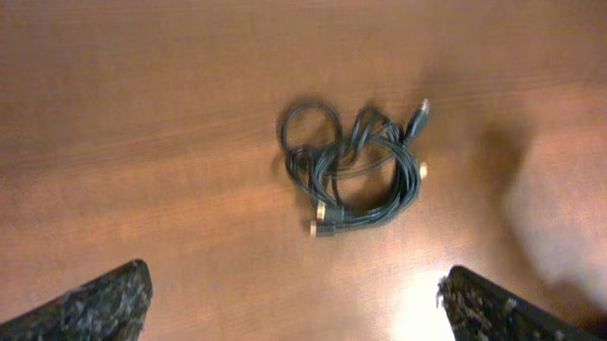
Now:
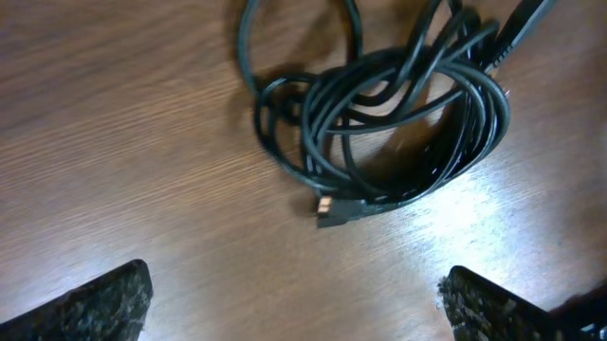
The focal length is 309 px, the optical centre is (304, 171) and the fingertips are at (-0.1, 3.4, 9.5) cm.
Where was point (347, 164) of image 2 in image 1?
[336, 198]
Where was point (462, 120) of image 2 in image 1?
[397, 175]
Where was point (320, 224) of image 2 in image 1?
[316, 233]
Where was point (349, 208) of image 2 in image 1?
[336, 214]
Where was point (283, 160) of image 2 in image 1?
[301, 184]
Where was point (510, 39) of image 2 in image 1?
[409, 133]
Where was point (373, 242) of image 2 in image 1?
[354, 259]
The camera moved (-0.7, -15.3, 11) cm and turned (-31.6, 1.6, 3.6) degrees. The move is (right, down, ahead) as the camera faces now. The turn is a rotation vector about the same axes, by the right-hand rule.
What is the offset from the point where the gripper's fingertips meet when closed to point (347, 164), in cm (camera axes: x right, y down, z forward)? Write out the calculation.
Match in image 1: (336, 198)
Lens distortion: small
Corrected for the turn = (336, 198) rotated by (31.6, -1.6, -3.6) degrees = (326, 14)
Disparity in y = 14 - 164 = -150 px
Pixels from centre = 14 - 171 = -157 px
Depth = (focal length × move down - pixels from centre × move ahead) / disparity = (309 × (-15.3) - (-157) × 11) / (-150) = (-4727.7 - (-1727)) / (-150) = -3000.7 / (-150) = 20.0 cm
Right of the camera = (x - centre x) × depth / focal length = (347 - 304) × 20.0 / 309 = 2.8 cm
Down from the camera = (y - centre y) × depth / focal length = (164 - 171) × 20.0 / 309 = -0.5 cm
Offset = (right, down, depth) - fingertips = (2.8, -0.5, 20.0) - (-0.1, 3.4, 9.5) = (2.9, -3.9, 10.5) cm
Between the fingers? no
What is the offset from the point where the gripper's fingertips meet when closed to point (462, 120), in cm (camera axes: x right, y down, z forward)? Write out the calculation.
Match in image 1: (397, 175)
Lens distortion: small
Corrected for the turn = (397, 175) rotated by (31.6, -1.6, -3.6) degrees = (396, -20)
Disparity in y = -20 - 120 = -140 px
Pixels from centre = -20 - 171 = -191 px
Depth = (focal length × move down - pixels from centre × move ahead) / disparity = (309 × (-15.3) - (-191) × 11) / (-140) = (-4727.7 - (-2101)) / (-140) = -2626.7 / (-140) = 18.8 cm
Right of the camera = (x - centre x) × depth / focal length = (462 - 304) × 18.8 / 309 = 9.6 cm
Down from the camera = (y - centre y) × depth / focal length = (120 - 171) × 18.8 / 309 = -3.1 cm
Offset = (right, down, depth) - fingertips = (9.6, -3.1, 18.8) - (-0.1, 3.4, 9.5) = (9.7, -6.5, 9.3) cm
Between the fingers? no
